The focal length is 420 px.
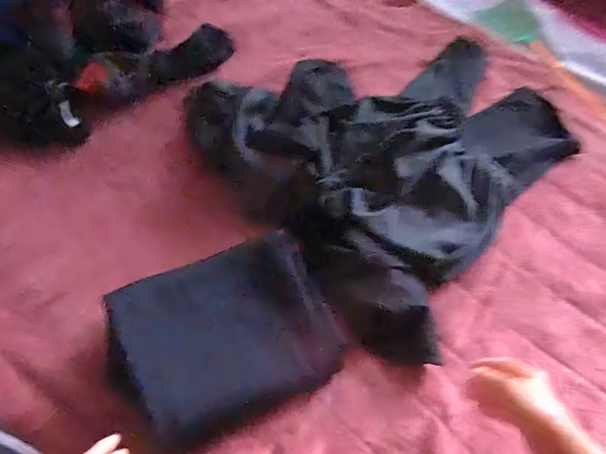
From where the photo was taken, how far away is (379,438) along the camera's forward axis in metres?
0.566

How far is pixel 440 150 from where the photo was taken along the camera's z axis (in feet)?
2.392

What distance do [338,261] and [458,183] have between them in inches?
10.13

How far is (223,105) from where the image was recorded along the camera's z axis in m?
0.787

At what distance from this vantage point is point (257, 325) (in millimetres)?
619

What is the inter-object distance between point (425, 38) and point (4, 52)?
0.856 meters

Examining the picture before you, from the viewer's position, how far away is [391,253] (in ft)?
2.130

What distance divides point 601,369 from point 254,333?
0.517m

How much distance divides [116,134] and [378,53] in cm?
59.4

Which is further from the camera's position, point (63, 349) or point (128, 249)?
point (128, 249)

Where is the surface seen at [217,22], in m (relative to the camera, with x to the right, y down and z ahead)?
(-0.198, -0.480, 0.995)

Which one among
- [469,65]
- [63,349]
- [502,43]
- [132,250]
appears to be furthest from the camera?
[502,43]

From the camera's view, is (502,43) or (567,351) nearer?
(567,351)

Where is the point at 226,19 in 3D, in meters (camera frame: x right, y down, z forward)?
(-0.181, -0.491, 1.003)

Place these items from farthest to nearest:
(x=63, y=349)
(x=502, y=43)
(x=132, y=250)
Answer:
1. (x=502, y=43)
2. (x=132, y=250)
3. (x=63, y=349)

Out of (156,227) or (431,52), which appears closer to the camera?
(156,227)

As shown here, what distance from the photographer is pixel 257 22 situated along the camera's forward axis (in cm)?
101.3

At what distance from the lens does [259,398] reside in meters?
0.582

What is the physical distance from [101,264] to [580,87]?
3.413ft

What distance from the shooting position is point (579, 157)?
804 mm

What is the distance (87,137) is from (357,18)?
2.220 feet

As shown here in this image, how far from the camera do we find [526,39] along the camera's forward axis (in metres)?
1.010

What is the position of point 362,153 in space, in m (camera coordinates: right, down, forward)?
(0.103, -0.126, 0.720)
